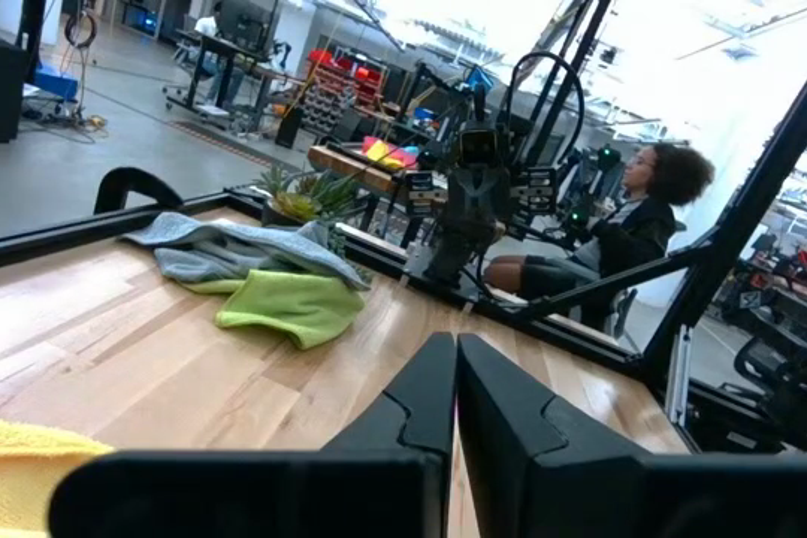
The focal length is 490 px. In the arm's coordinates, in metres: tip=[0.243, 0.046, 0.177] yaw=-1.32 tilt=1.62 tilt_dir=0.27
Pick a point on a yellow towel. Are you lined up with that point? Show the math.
Yellow towel: pixel (5, 462)
Spot straight below the gripper: below the image
Error right in the image ≈ -0.154 m
Error up in the image ≈ 0.090 m
Image right, in the arm's axes = (cos(yaw), sin(yaw)) = (cos(-1.32), sin(-1.32)) = (0.248, -0.969)
Image up, in the arm's axes = (-sin(yaw), cos(yaw)) = (0.969, 0.248)
Move = error right * image right + error up * image up = -0.154 * (0.248, -0.969) + 0.090 * (0.969, 0.248) = (0.049, 0.172) m
New position = tip + move = (0.243, 0.046) + (0.049, 0.172) = (0.292, 0.218) m
Length of the move = sqrt(0.049^2 + 0.172^2) = 0.179 m
Lined up (within 0.02 m)? 0.179 >= 0.02, so no
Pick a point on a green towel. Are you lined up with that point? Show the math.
Green towel: pixel (304, 305)
Spot straight below the gripper: below the image
Error right in the image ≈ -0.076 m
Error up in the image ≈ 0.376 m
Image right, in the arm's axes = (cos(yaw), sin(yaw)) = (cos(-1.32), sin(-1.32)) = (0.248, -0.969)
Image up, in the arm's axes = (-sin(yaw), cos(yaw)) = (0.969, 0.248)
Move = error right * image right + error up * image up = -0.076 * (0.248, -0.969) + 0.376 * (0.969, 0.248) = (0.345, 0.167) m
New position = tip + move = (0.243, 0.046) + (0.345, 0.167) = (0.588, 0.213) m
Length of the move = sqrt(0.345^2 + 0.167^2) = 0.383 m
Lined up (within 0.02 m)? 0.383 >= 0.02, so no
